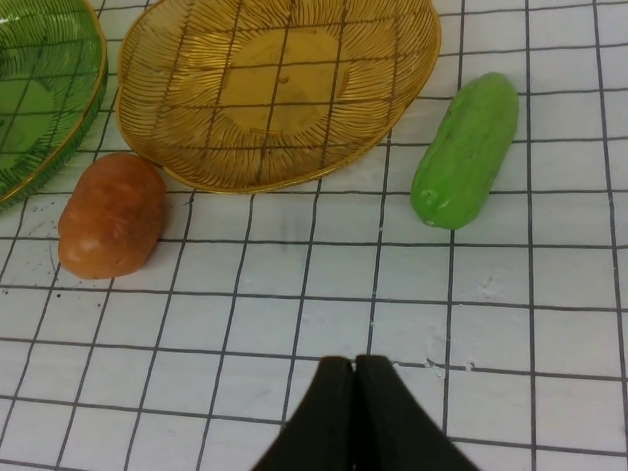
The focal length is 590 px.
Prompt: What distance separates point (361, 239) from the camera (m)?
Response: 0.400 metres

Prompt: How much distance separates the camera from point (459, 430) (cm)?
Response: 33.3 centimetres

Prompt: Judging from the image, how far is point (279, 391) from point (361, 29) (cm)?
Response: 29.1 centimetres

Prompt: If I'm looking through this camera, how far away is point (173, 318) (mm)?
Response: 409 millimetres

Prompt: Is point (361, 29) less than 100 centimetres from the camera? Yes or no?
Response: Yes

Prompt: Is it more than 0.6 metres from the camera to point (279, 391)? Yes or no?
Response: No

